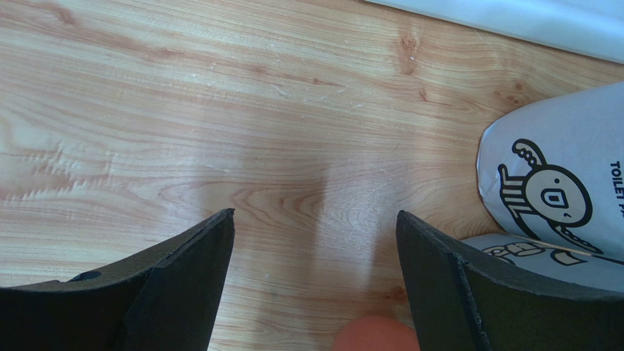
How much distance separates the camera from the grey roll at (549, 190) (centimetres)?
about 17.3 centimetres
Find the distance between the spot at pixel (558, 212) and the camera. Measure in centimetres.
about 17.3 centimetres
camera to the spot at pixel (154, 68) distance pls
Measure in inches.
about 7.4 inches
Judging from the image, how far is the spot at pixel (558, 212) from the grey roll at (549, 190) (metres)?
about 0.013 metres
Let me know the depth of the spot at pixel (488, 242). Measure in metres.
about 0.211 metres
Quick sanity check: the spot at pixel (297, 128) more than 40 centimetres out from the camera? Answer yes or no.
no
